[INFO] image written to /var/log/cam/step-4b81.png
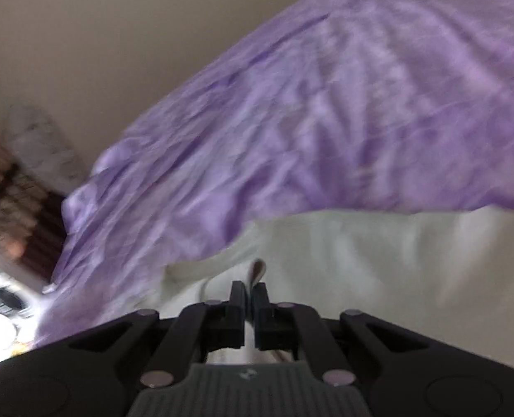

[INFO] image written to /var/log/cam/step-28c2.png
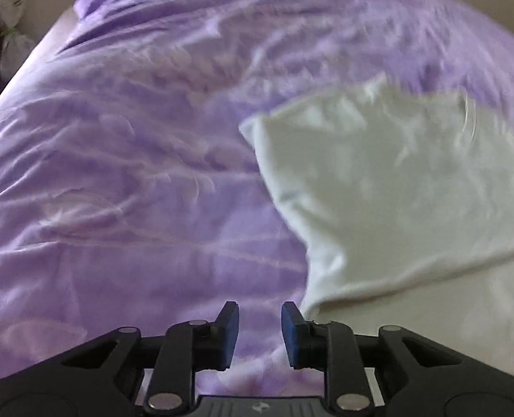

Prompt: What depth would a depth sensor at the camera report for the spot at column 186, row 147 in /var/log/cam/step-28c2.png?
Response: ~31.2cm

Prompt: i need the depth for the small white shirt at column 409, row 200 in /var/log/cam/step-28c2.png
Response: ~29.5cm

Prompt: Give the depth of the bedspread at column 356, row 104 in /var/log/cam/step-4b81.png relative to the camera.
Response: ~40.2cm

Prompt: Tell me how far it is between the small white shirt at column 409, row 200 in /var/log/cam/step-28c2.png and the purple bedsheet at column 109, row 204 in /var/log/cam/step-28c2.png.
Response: ~28.3cm

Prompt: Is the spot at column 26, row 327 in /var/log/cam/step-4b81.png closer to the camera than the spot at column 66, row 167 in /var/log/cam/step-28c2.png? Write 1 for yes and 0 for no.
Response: 0

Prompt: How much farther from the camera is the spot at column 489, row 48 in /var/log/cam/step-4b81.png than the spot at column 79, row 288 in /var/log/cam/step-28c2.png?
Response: 8.8cm

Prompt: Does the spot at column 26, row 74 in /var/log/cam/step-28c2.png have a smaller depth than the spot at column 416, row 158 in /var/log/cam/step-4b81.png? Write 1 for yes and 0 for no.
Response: 0

